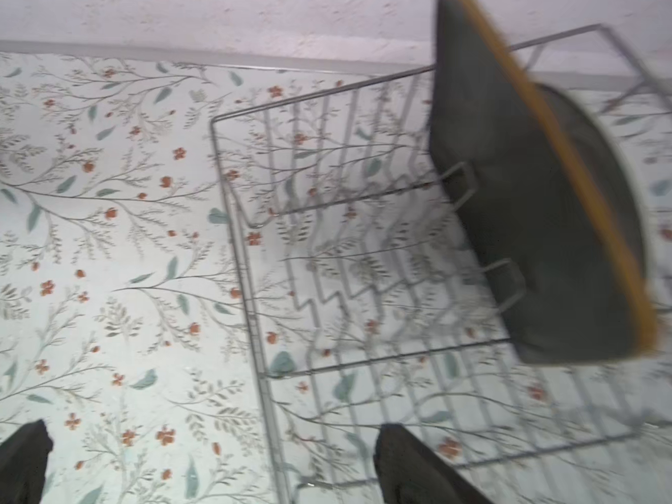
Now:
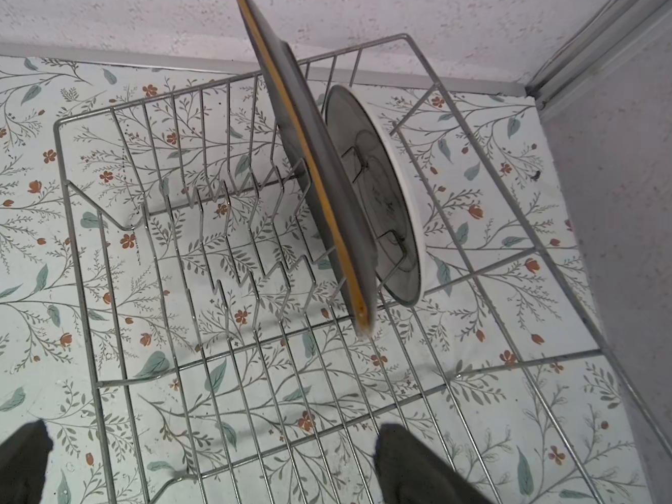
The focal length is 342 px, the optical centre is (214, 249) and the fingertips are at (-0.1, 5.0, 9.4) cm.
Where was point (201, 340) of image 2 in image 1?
[329, 346]
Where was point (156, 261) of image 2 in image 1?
[282, 261]
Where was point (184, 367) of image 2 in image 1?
[311, 371]
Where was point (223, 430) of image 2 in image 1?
[354, 443]
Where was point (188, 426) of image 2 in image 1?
[316, 432]
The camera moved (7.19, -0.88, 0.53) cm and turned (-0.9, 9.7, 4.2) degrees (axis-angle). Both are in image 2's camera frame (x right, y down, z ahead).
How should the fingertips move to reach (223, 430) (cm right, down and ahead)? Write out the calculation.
In image 1: (354, 443)
Lens distortion: small
Without the rotation = (354, 443) rotated by (0.9, -9.7, -4.2) degrees = (302, 418)
Shift in x = 302 - 223 = 79 px
Pixels from centre = 302 - 214 = 88 px
Depth = (focal length × move right - pixels from centre × move ahead) / shift = (342 × 7.19 - 88 × 0.53) / 79 = (2458.98 - 46.64) / 79 = 2412.34 / 79 = 30.5 cm
Right of the camera ≈ 0.8 cm
Down from the camera ≈ 15.1 cm
Offset = (right, down, depth) - fingertips = (0.8, 15.1, 30.5) - (-0.1, 5.0, 9.4) = (0.9, 10.1, 21.1) cm
If I closed now, would that point be between the fingertips? no
